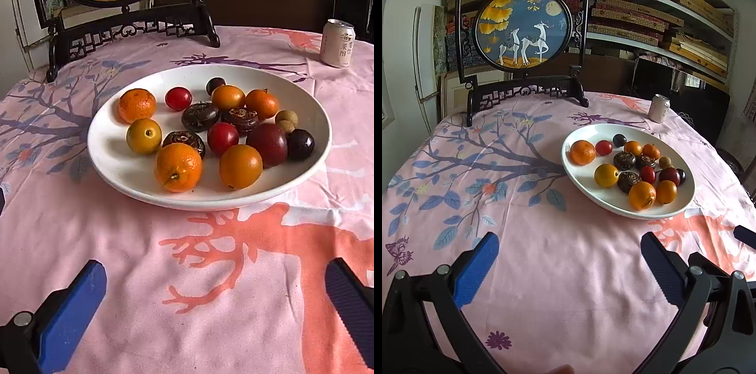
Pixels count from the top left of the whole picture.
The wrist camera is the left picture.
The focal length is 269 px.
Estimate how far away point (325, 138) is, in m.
0.243
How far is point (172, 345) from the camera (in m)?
0.152
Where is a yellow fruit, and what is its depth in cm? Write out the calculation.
Location: (144, 135)
Endpoints: (144, 118), (144, 154)
Apparent size = 154 - 118 = 36 px
True size ≈ 3.5 cm
Distance = focal length * true size / apparent size = 269 * 3.5 / 36 = 26.2 cm
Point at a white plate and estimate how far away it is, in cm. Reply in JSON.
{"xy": [317, 111], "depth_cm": 27.8}
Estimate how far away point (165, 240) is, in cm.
20.9
